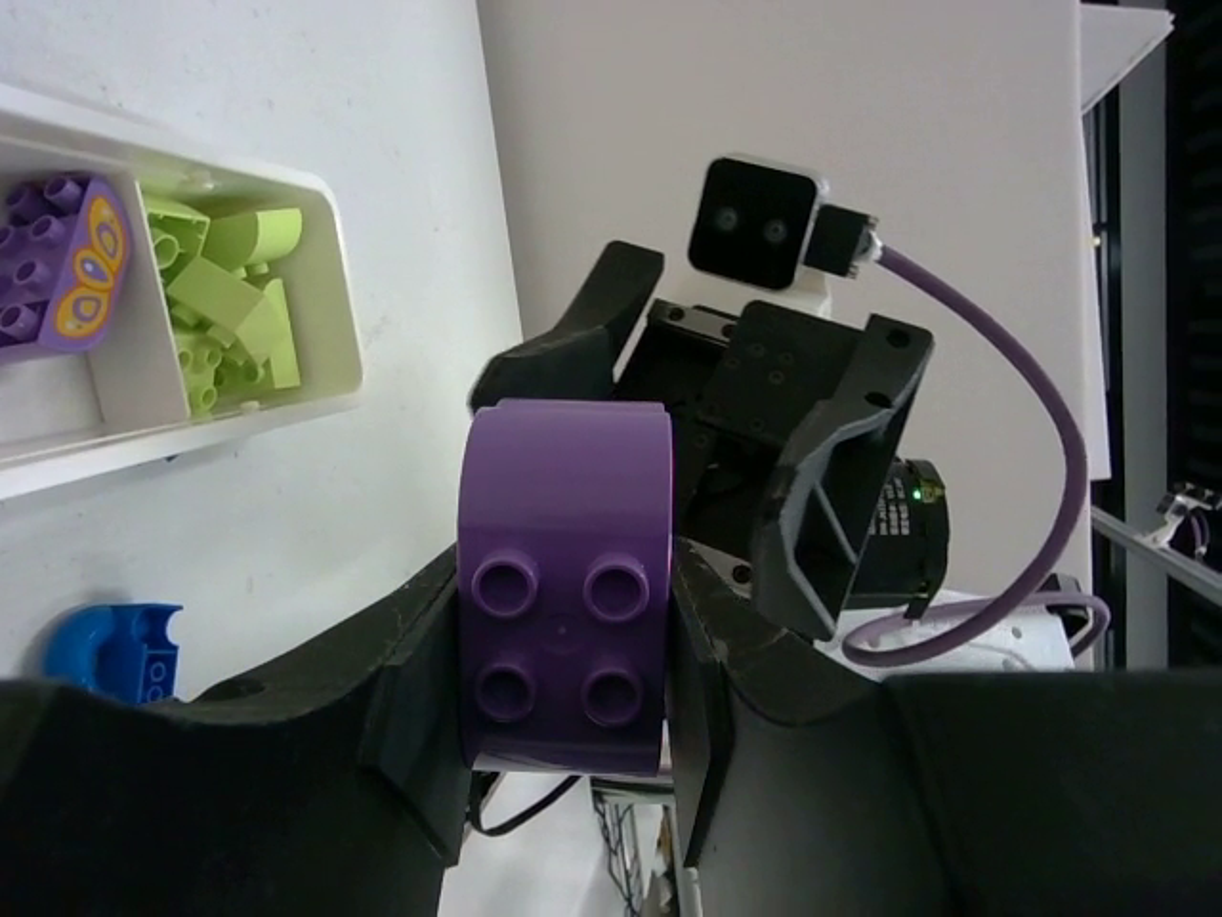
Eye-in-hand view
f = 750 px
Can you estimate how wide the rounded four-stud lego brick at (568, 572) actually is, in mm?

32 millimetres

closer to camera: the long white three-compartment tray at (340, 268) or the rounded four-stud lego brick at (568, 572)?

the rounded four-stud lego brick

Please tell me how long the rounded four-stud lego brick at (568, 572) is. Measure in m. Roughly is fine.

0.06 metres

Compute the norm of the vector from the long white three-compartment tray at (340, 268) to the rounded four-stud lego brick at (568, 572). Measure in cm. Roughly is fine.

26 centimetres

